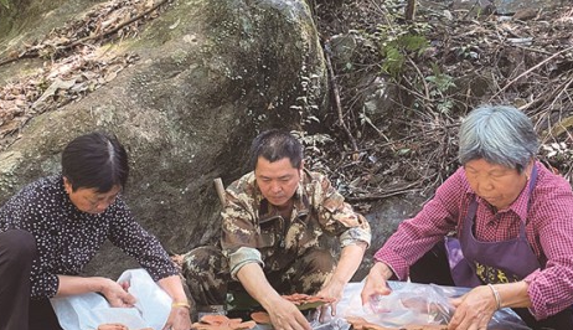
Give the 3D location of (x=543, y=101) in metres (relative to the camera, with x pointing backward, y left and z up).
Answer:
(-5.25, -2.15, 0.53)

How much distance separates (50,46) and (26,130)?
1322 mm

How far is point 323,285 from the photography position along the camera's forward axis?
3.65 meters

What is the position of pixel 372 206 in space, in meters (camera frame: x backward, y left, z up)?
(-5.26, -0.72, -0.35)

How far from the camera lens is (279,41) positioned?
521 centimetres

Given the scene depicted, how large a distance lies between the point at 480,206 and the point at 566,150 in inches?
77.6

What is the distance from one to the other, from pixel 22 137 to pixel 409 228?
2.46m

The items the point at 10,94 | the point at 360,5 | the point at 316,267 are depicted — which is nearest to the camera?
the point at 316,267

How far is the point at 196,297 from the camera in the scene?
12.5ft

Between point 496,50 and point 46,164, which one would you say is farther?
point 496,50

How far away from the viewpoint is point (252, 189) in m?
3.50

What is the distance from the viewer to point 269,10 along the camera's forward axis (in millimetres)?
5180

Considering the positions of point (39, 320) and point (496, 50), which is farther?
point (496, 50)

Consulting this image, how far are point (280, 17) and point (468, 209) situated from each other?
8.98 ft

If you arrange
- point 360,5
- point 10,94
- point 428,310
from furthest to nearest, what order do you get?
point 360,5, point 10,94, point 428,310

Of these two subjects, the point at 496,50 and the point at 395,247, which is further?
the point at 496,50

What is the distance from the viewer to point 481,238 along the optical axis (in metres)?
3.03

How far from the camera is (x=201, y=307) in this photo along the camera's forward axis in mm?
3839

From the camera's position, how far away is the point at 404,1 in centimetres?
836

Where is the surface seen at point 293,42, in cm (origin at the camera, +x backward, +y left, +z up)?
(-533, -6, 103)

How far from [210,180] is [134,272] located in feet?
4.70

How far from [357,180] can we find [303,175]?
80.5 inches

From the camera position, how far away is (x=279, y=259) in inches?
148
